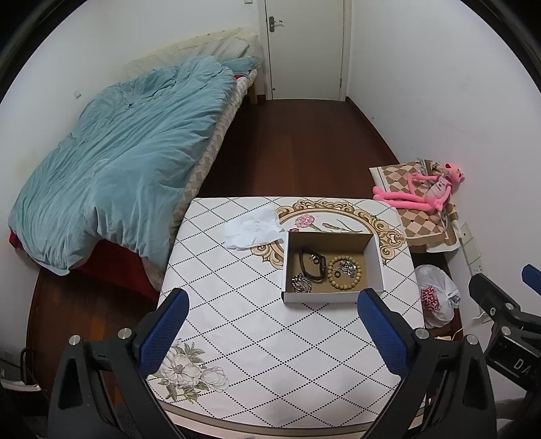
direction to move the crumpled white tissue to reach the open cardboard box near (375, 267), left or right: right
The displacement taking the black watch near (313, 267) to the crumpled white tissue near (252, 228), expressed in the camera's left/right, up/down and forward/back, is 13.0 cm left, 8.0 cm up and 5.8 cm forward.
